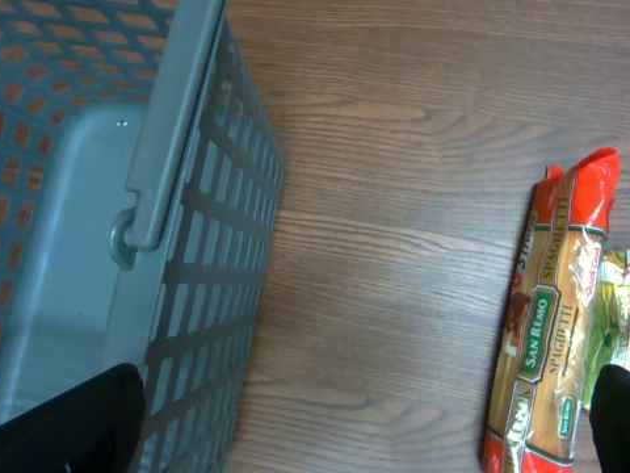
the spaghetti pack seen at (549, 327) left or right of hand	right
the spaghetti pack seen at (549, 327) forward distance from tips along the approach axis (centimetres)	20.5
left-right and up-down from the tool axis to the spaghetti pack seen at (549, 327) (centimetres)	right 15.2, then down 14.3
